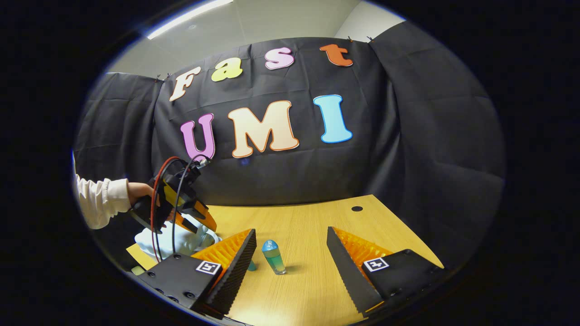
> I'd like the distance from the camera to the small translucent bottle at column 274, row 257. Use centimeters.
27.9 centimeters
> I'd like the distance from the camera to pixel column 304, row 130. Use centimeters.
74.0 centimeters
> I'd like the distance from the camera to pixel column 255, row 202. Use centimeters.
84.8 centimeters
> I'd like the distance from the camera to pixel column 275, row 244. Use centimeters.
29.4 centimeters
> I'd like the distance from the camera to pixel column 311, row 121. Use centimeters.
73.1 centimeters
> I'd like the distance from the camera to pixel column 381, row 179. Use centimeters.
74.4 centimeters
